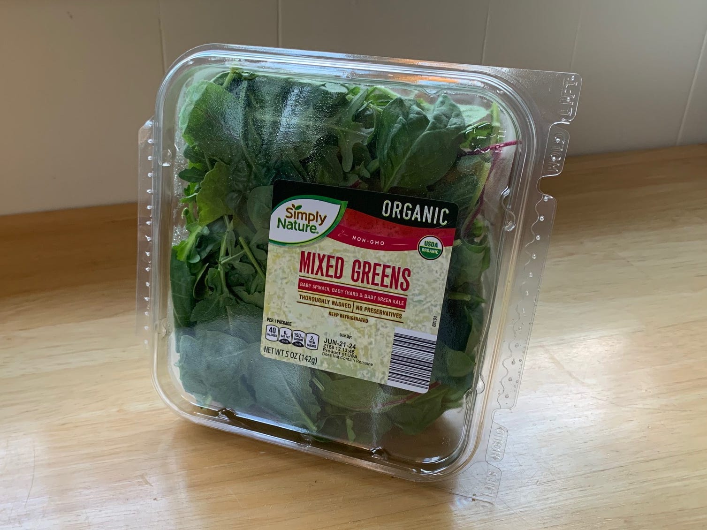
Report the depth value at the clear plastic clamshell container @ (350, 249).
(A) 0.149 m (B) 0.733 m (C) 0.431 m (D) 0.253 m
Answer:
C
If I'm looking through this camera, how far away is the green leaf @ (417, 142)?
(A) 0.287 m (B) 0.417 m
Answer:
B
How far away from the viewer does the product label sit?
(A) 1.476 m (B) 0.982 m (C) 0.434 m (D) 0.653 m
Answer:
C
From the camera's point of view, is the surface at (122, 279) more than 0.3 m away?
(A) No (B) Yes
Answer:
B
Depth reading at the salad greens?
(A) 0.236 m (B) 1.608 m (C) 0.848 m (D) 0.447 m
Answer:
D
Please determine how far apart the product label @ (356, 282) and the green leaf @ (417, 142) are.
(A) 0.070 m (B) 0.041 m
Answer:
A
